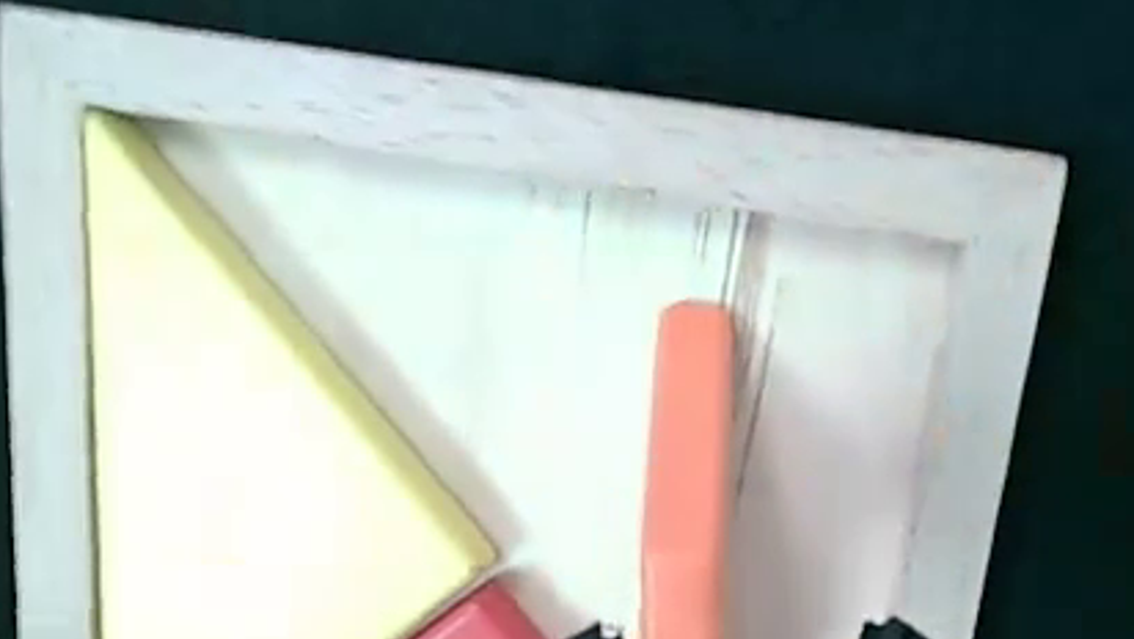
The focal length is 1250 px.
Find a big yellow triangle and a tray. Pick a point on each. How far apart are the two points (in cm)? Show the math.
Big yellow triangle: at (235, 521), depth ≈ 15.9 cm
Tray: at (538, 119), depth ≈ 14.3 cm
Difference in the image plane ≈ 6.2 cm
Depth difference = 15.9 − 14.3 = 1.6 cm
Straight-line distance = √(difference in the image plane² + depth difference²) = √(6.2² + 1.6²) = 6.4 cm
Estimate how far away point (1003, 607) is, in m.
0.157
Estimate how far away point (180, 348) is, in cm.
15.4
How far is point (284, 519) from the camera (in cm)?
15.8
